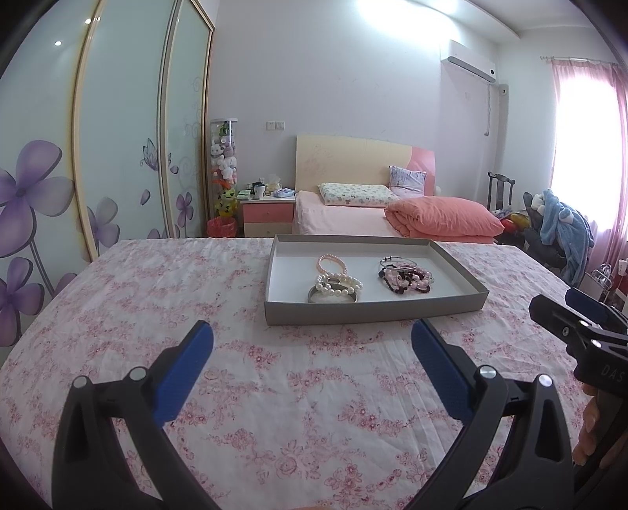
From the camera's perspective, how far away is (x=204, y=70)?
1572 mm

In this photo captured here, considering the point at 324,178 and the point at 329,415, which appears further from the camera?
the point at 324,178

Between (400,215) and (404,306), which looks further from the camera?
(400,215)

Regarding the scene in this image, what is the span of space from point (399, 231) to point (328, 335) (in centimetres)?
135.1

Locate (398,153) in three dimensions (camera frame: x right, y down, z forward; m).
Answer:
(0.855, -1.028, 2.172)

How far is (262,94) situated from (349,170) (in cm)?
113.1

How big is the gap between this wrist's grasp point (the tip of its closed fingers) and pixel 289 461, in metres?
0.124

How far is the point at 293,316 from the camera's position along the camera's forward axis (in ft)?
0.892

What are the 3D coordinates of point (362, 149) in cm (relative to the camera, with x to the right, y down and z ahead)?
(47.3, -102.7, 212.9)

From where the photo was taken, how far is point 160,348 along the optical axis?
0.720 feet

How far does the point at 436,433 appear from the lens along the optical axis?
0.149m

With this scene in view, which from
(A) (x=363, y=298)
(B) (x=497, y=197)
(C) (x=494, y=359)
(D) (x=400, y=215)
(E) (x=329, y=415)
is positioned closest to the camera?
(E) (x=329, y=415)

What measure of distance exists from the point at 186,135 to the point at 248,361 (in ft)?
6.298

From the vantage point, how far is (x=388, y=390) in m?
0.199

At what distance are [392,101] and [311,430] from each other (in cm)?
264.3

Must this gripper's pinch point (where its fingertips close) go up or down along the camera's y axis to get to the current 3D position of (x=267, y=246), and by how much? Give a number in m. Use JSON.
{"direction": "up", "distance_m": 0.053}

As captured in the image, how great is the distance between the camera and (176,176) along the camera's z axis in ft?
4.775

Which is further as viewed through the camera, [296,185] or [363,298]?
[296,185]

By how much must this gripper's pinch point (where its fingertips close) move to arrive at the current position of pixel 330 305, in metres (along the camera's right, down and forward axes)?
(0.019, 0.021, 0.136)

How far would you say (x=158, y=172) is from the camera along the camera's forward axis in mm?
1220

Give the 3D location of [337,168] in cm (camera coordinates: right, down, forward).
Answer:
(23.2, -83.5, 217.9)

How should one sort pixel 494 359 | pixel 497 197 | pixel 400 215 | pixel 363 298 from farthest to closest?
pixel 497 197, pixel 400 215, pixel 363 298, pixel 494 359

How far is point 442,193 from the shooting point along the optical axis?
2498 millimetres

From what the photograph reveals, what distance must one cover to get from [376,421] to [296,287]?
0.732ft

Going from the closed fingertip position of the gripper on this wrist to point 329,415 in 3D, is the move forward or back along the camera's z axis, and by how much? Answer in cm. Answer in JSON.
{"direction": "forward", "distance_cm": 4.5}

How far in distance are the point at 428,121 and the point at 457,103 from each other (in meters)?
0.554

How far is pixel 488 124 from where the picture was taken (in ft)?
7.028
